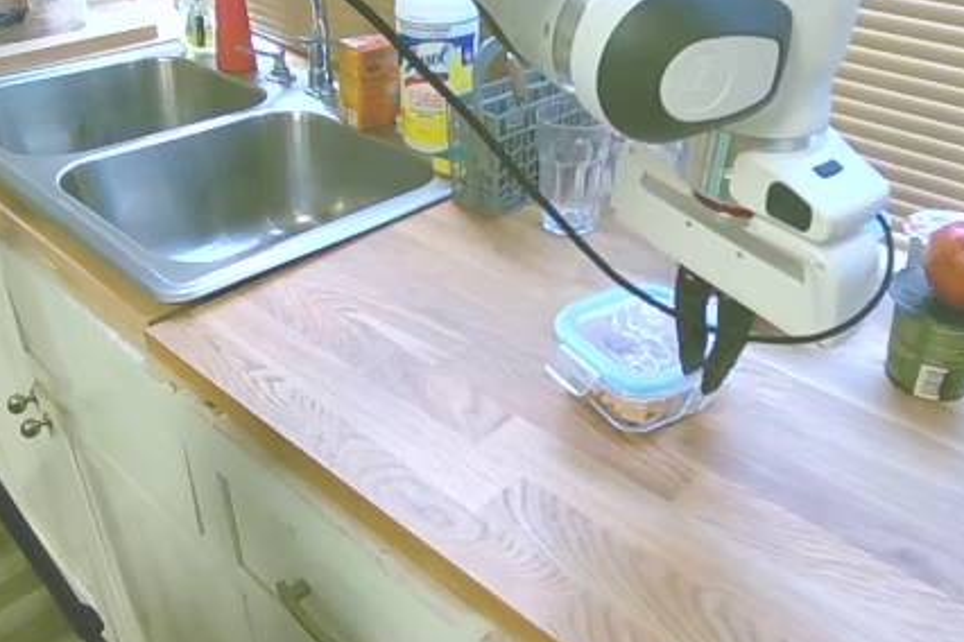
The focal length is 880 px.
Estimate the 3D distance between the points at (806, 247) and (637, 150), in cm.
15.1
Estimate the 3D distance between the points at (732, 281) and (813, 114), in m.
0.13
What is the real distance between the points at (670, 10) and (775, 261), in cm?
19.2
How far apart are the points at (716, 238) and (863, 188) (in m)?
0.10
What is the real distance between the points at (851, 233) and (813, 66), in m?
0.10
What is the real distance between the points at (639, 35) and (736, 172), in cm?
13.0
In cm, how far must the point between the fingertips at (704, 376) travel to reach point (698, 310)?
6.2
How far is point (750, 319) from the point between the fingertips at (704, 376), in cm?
6.9
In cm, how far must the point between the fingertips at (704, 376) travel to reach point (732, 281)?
10.9
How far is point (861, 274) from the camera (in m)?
0.51
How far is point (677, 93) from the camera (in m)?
0.43
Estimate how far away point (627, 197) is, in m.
0.64
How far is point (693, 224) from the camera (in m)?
0.59
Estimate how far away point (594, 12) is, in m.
0.44
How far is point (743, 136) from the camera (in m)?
0.50
